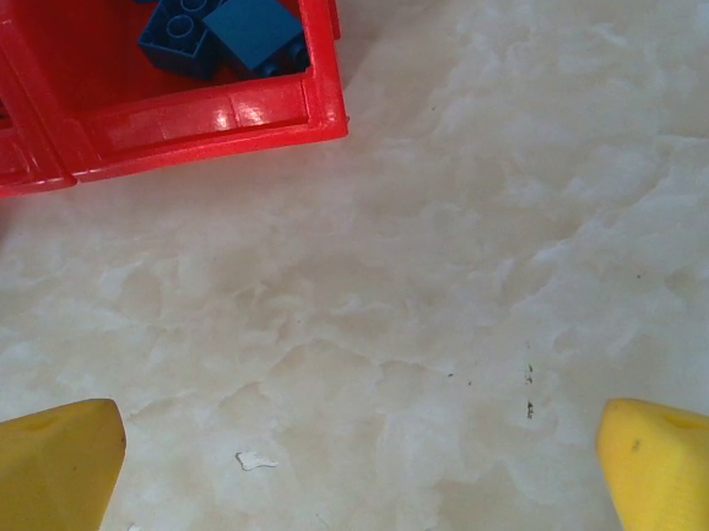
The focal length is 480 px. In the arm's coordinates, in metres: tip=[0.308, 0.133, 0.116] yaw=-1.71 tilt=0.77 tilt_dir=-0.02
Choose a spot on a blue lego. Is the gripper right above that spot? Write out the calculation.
Blue lego: at (177, 41)
Going straight down, the gripper lands at: (390, 410)
Offset right in the image ≈ -0.096 m
Offset up in the image ≈ 0.167 m
Image right, in the arm's axes = (cos(yaw), sin(yaw)) = (cos(-1.71), sin(-1.71)) = (-0.139, -0.990)
Image up, in the arm's axes = (-sin(yaw), cos(yaw)) = (0.990, -0.139)
Move = offset right * image right + offset up * image up = -0.096 * (-0.139, -0.990) + 0.167 * (0.990, -0.139) = (0.179, 0.072) m
Target = tip + move = (0.308, 0.133) + (0.179, 0.072) = (0.487, 0.205) m
Distance to move = sqrt(0.179^2 + 0.072^2) = 0.193 m
Lined up (within 0.02 m)? 0.193 >= 0.02, so no
